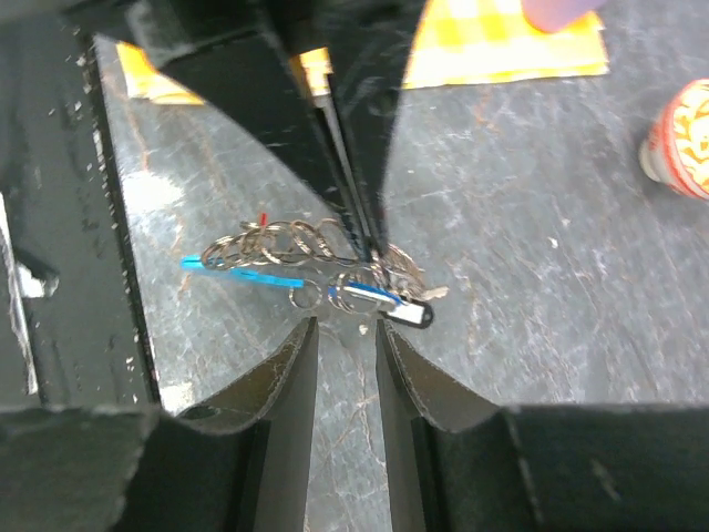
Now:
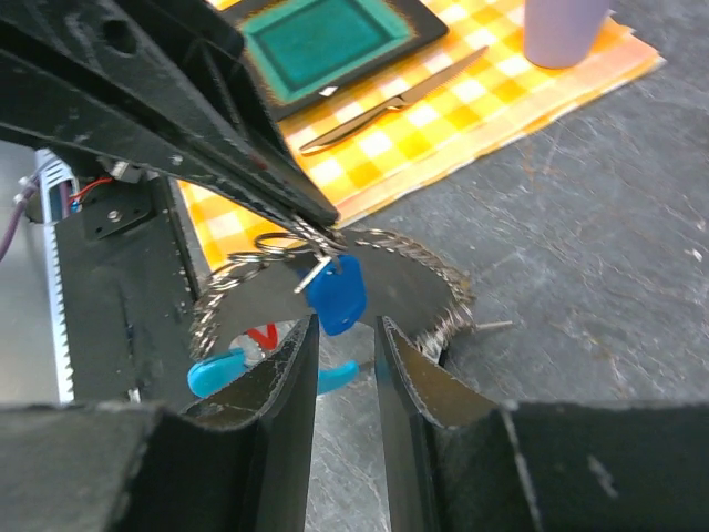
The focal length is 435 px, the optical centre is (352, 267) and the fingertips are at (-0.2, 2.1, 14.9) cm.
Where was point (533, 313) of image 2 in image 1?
[437, 248]
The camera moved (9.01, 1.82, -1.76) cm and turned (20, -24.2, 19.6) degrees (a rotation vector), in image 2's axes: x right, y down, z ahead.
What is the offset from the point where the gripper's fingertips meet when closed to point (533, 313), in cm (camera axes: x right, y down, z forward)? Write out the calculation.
In image 1: (437, 248)
Lens distortion: small
With the camera's turn undone = (437, 248) rotated by (-20, 24.2, -19.6) degrees = (680, 343)
Disparity in x = 680 - 533 = 147 px
Pixels from centre = 680 - 352 = 328 px
Depth = (focal length * move right - pixels from centre * move ahead) / disparity = (435 * 9.01 - 328 * (-1.76)) / 147 = (3919.35 - (-577.28)) / 147 = 4496.63 / 147 = 30.6 cm
Right of the camera = (x - centre x) * depth / focal length = (533 - 352) * 30.6 / 435 = 12.7 cm
Down from the camera = (y - centre y) * depth / focal length = (313 - 267) * 30.6 / 435 = 3.2 cm
Offset = (right, down, depth) - fingertips = (12.7, 3.2, 30.6) - (-0.2, 2.1, 14.9) = (12.9, 1.1, 15.7) cm
Would closing now pinch that exact spot? no
